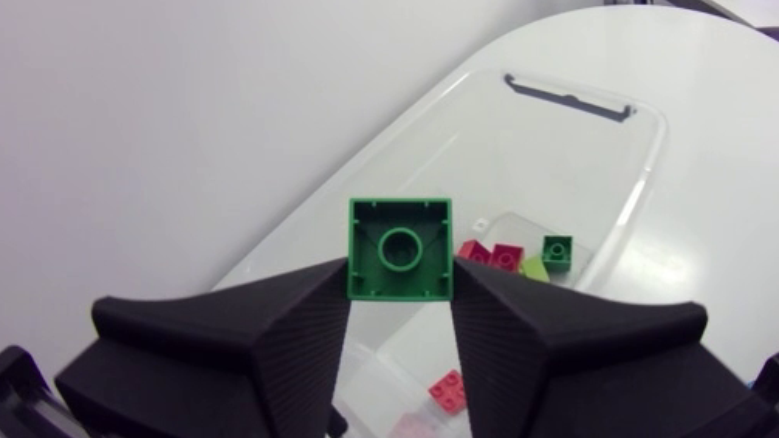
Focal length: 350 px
Toward the green duplo brick at (398, 226), the small red duplo brick at (446, 390) must move in the image in this vertical direction: up.
toward the small red duplo brick at (446, 390), the camera-relative depth direction for the green duplo brick at (398, 226): farther
